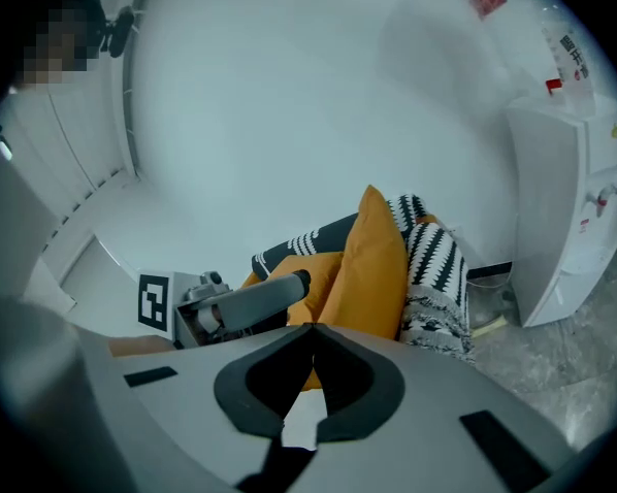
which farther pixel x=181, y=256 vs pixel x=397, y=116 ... pixel x=181, y=256
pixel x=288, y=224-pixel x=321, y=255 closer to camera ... pixel x=321, y=255
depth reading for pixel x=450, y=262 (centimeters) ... 34.8
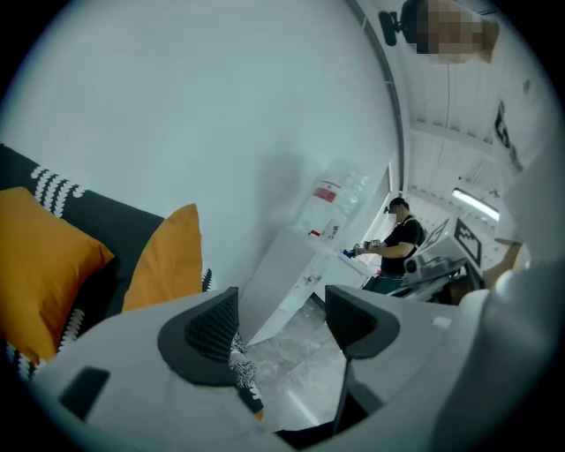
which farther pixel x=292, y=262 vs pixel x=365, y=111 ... pixel x=365, y=111
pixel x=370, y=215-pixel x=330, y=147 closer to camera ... pixel x=330, y=147
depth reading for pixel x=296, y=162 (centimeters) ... 69.1
